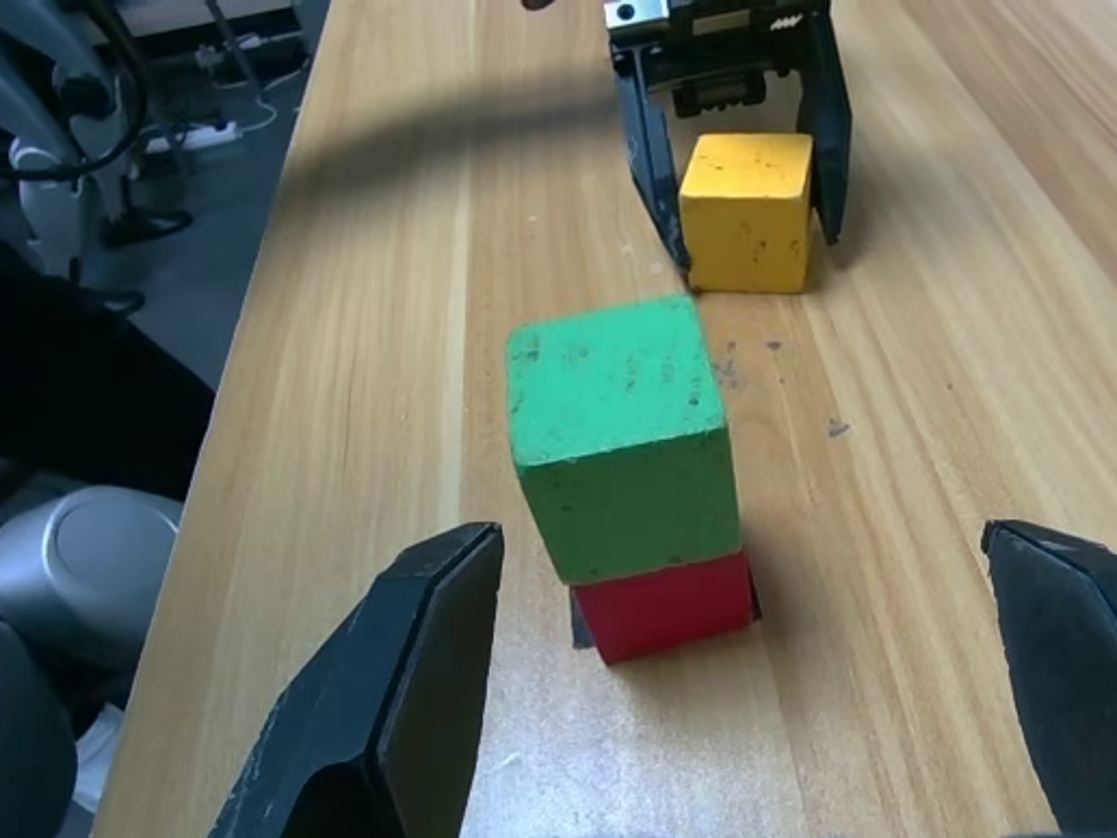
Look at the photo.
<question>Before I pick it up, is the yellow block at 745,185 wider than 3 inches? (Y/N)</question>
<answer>N</answer>
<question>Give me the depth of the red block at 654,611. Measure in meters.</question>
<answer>0.203 meters</answer>
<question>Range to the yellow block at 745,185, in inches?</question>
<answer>10.8 inches</answer>
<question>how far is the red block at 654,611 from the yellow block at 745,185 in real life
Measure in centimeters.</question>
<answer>15.1 centimeters</answer>
